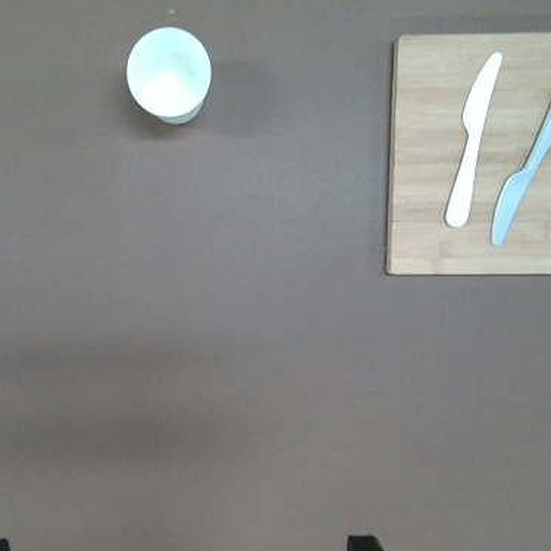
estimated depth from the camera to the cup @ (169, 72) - 53.5 cm
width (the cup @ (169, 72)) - 7.8 cm
